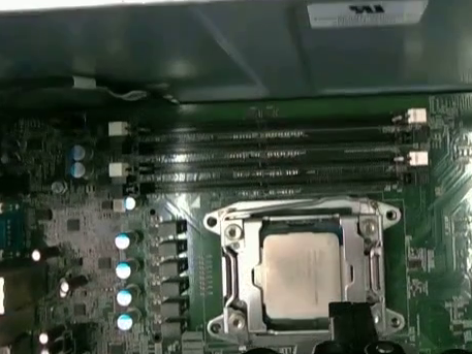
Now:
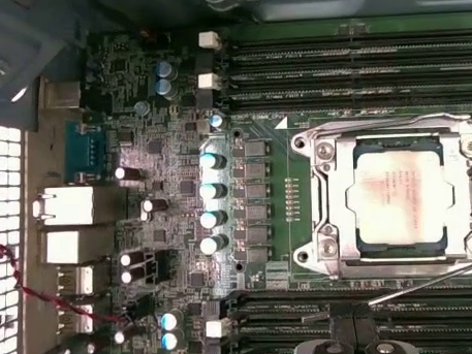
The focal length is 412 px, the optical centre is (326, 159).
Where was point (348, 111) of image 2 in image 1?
[257, 192]
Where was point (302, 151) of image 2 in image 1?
[214, 229]
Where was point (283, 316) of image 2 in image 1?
out of view
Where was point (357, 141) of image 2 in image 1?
[264, 222]
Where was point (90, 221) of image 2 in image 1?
[3, 311]
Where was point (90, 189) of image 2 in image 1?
[2, 280]
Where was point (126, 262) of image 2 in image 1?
[44, 340]
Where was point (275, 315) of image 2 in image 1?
out of view
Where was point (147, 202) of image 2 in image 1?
[64, 283]
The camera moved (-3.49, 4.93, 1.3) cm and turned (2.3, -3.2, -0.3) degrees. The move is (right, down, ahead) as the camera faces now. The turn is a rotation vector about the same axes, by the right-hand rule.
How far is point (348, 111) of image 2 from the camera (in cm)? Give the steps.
In image 1: (257, 192)
Lens distortion: small
Without the rotation = (257, 192) rotated by (-2.3, 3.2, 0.3) degrees = (280, 208)
Parallax in y = 208 − 111 = 97 px
Pixels from centre = 208 − 159 = 49 px
Depth = (focal length × move down − pixels from centre × move ahead) ÷ parallax = (412 × 4.93 − 49 × 1.3) ÷ 97 = (2031.16 − 63.7) ÷ 97 = 1967.46 ÷ 97 = 20.3 cm
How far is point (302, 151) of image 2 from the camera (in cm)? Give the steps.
In image 1: (214, 229)
Lens distortion: small
Without the rotation = (214, 229) rotated by (-2.3, 3.2, 0.3) degrees = (237, 245)
Parallax in y = 245 − 151 = 94 px
Pixels from centre = 245 − 159 = 86 px
Depth = (focal length × move down − pixels from centre × move ahead) ÷ parallax = (412 × 4.93 − 86 × 1.3) ÷ 94 = (2031.16 − 111.8) ÷ 94 = 1919.36 ÷ 94 = 20.4 cm
